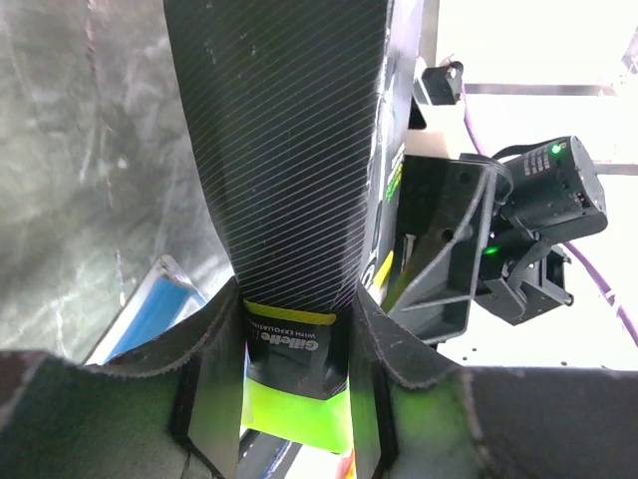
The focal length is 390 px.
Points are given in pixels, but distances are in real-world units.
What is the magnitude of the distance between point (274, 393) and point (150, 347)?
0.073m

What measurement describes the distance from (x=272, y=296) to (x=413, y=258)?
109 mm

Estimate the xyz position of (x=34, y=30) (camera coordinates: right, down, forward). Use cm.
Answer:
(-10.3, -7.7, 14.1)

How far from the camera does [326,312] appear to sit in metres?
0.123

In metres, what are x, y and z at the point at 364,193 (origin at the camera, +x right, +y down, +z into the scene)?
(0.013, -0.013, 0.105)

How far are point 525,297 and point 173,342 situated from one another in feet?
1.018

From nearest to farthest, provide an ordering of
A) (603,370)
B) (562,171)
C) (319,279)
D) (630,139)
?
(603,370) → (319,279) → (562,171) → (630,139)

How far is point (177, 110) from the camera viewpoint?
212mm

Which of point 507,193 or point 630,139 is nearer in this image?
point 507,193

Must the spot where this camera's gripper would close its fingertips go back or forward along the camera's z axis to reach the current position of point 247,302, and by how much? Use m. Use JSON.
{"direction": "back", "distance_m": 0.026}

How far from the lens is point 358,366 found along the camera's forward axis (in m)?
0.104

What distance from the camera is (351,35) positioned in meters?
0.084

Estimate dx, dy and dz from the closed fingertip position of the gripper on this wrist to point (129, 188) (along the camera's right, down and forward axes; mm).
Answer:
(-87, -44, 43)

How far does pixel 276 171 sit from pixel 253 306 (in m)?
0.048

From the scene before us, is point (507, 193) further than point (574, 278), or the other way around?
point (574, 278)

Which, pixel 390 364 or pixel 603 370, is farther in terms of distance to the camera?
pixel 390 364

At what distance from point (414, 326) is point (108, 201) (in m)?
0.171

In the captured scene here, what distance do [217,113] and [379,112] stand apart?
4.1 centimetres

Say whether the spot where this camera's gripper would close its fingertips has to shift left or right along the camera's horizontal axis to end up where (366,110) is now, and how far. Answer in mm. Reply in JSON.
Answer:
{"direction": "right", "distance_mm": 17}

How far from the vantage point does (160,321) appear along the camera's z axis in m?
0.221

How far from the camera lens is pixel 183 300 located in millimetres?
241

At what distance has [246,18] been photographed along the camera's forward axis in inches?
3.38

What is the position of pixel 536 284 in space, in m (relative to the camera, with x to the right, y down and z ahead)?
(0.177, 0.035, 0.313)

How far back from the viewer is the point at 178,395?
0.065 m

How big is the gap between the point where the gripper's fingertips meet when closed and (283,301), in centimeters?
2.6

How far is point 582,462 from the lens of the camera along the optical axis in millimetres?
29

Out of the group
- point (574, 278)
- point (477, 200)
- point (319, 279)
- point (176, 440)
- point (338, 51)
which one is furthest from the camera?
point (574, 278)
